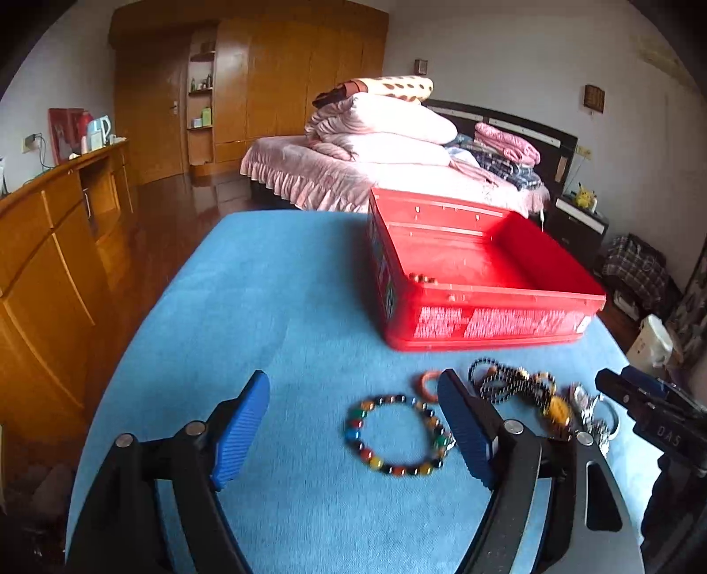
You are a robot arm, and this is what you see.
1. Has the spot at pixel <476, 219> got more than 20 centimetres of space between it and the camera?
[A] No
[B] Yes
[B] Yes
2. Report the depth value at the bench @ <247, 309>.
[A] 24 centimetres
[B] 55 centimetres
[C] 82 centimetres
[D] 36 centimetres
[A] 24 centimetres
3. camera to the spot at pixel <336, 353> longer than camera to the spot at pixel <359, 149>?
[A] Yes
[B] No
[B] No
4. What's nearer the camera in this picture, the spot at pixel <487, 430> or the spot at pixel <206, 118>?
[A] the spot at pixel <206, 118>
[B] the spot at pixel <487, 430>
[B] the spot at pixel <487, 430>
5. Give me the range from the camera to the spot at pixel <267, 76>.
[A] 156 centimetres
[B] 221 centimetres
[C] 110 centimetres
[B] 221 centimetres
